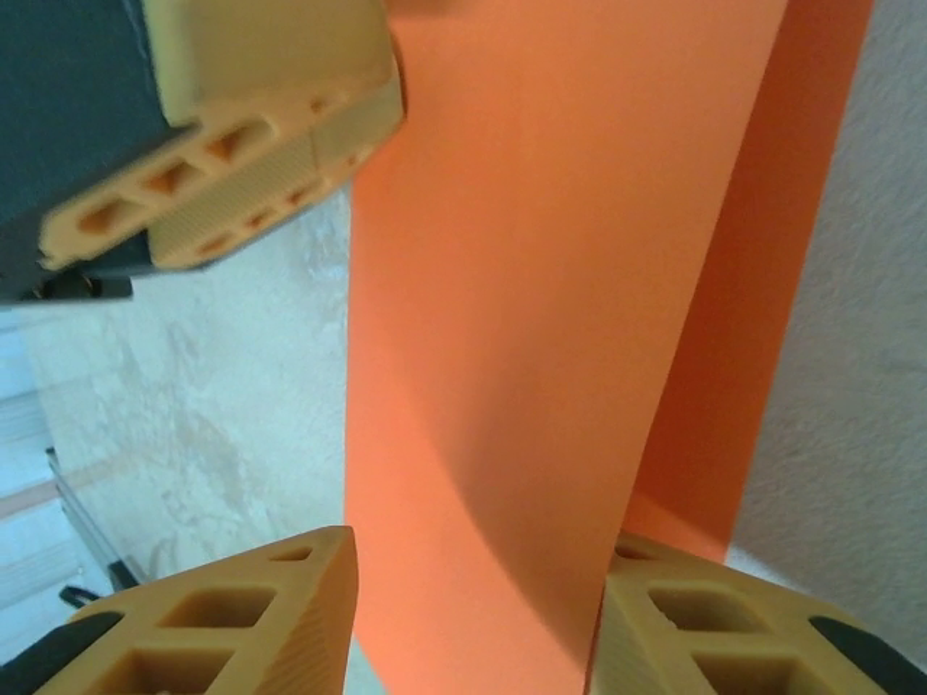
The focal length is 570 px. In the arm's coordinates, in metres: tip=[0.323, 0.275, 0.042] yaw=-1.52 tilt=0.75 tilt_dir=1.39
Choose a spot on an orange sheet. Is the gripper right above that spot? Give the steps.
Orange sheet: pixel (536, 216)
Going straight down, the gripper lands at: (531, 502)
Error right in the image ~ -0.002 m
Error up in the image ~ 0.052 m
Image right, in the arm's axes = (cos(yaw), sin(yaw)) = (cos(-1.52), sin(-1.52)) = (0.051, -0.999)
Image up, in the arm's axes = (-sin(yaw), cos(yaw)) = (0.999, 0.051)
Move = error right * image right + error up * image up = -0.002 * (0.051, -0.999) + 0.052 * (0.999, 0.051) = (0.052, 0.005) m
New position = tip + move = (0.323, 0.275) + (0.052, 0.005) = (0.375, 0.280) m
Length of the move = sqrt(0.052**2 + 0.005**2) = 0.052 m
Lined up (within 0.02 m)? 0.052 >= 0.02, so no
